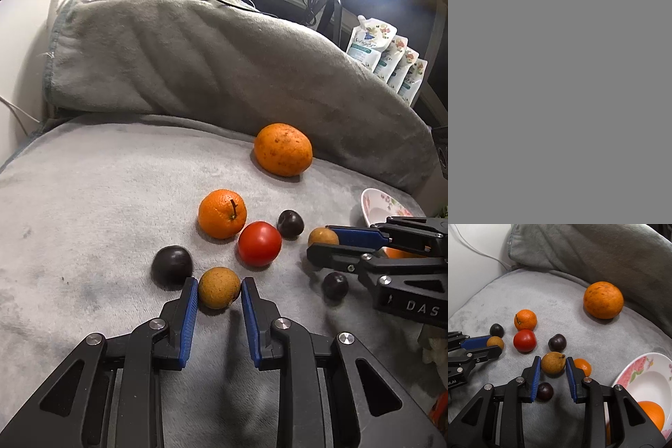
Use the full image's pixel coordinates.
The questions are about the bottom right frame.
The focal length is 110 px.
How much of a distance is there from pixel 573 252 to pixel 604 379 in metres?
0.25

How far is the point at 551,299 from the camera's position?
209 millimetres

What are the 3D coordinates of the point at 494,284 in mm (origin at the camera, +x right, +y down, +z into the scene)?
(-205, -162, 263)

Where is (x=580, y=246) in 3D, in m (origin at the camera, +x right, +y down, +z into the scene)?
(0.049, -0.187, 0.160)

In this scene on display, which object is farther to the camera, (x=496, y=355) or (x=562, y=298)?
(x=562, y=298)

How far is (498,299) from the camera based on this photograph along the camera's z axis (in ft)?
0.71

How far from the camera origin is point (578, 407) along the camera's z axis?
4.15 inches

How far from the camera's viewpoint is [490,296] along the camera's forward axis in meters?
0.23

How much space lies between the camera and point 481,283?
257 millimetres

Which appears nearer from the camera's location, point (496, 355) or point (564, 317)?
point (496, 355)

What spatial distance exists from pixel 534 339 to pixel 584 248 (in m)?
0.21

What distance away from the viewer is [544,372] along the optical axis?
12.4 cm

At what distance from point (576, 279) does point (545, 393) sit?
0.850 feet

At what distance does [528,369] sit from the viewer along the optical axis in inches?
3.83

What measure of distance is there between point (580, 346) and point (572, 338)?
18mm

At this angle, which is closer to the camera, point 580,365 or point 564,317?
point 580,365

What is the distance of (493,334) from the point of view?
0.496 ft

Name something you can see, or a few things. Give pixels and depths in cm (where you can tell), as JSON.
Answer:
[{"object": "flowery white bowl", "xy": [655, 379]}, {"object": "short stem", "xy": [562, 356], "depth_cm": 12.2}, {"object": "shiny red tomato", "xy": [525, 340], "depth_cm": 13.3}]
